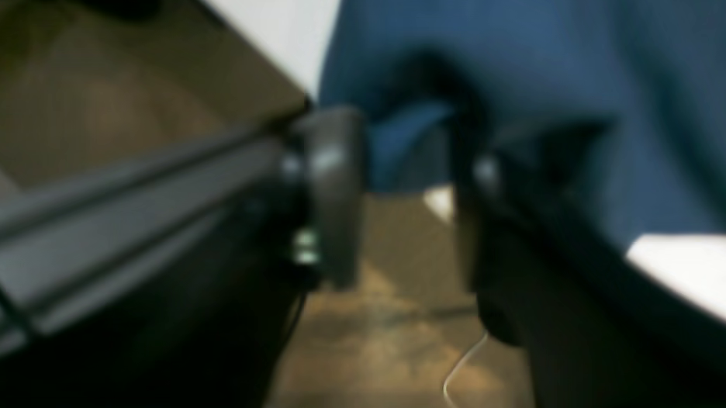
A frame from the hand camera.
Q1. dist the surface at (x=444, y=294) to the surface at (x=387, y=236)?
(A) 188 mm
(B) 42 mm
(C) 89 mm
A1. (A) 188 mm

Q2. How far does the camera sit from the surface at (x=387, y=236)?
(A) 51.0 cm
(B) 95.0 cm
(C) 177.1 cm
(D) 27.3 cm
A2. (B) 95.0 cm

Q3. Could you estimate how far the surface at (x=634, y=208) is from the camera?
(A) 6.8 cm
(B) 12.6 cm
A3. (B) 12.6 cm

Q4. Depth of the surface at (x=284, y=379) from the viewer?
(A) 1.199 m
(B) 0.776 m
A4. (A) 1.199 m

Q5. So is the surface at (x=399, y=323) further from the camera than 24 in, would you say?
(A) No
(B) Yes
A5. (B) Yes

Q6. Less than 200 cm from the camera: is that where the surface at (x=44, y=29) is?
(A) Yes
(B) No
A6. (A) Yes

